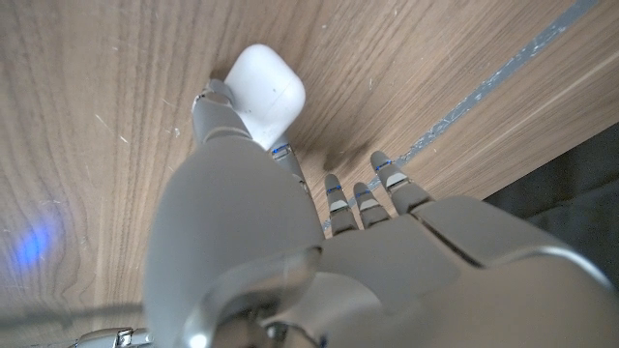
Operator: Estimate how far from the lens pixel (437, 33) is.
Robot: Approximately 14.5 cm
Operator: Does the camera see pixel (421, 58) from a shorter distance than pixel (365, 125)?
Robot: Yes
Operator: Pick the farther one: pixel (114, 53) or pixel (501, 186).
Robot: Pixel (501, 186)
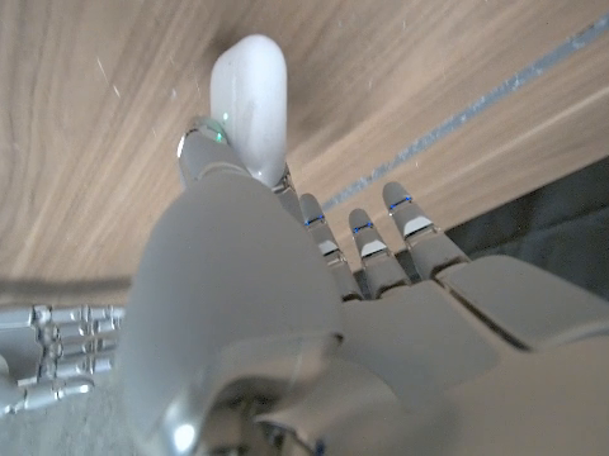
Operator: Estimate how far from the lens pixel (364, 181) is.
Robot: Approximately 33.2 cm
Operator: Does the camera see pixel (574, 128) from a shorter distance than pixel (31, 82)?
Robot: No
Operator: Pick the farther one: pixel (137, 33) or pixel (3, 252).
Robot: Pixel (3, 252)
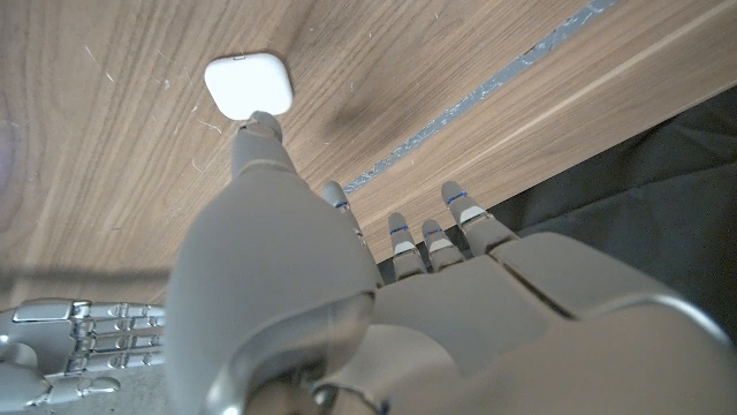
Operator: Estimate how far from the lens pixel (316, 160) is.
Robot: Approximately 29.4 cm
Operator: Does the camera see pixel (568, 52) from a shorter distance than pixel (571, 121)?
Robot: Yes
Operator: Pick the farther one: pixel (515, 48) or pixel (123, 283).
Robot: Pixel (123, 283)
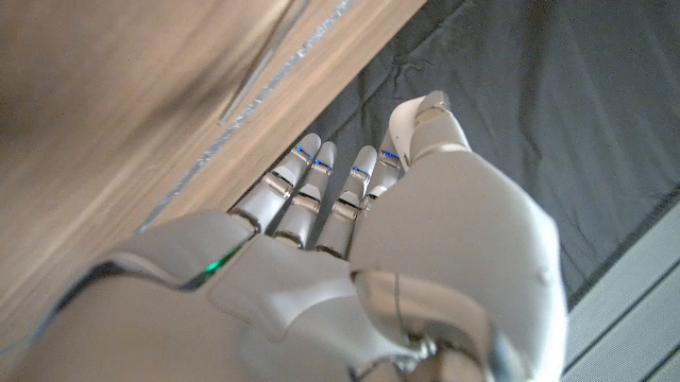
Operator: Estimate how far from the lens pixel (377, 178) is.
Robot: Approximately 13.7 cm
Operator: Does the camera see pixel (188, 115) from a shorter distance than pixel (592, 246)?
Robot: Yes
Operator: Pick the farther one: pixel (147, 203) or pixel (561, 34).
Robot: Pixel (561, 34)
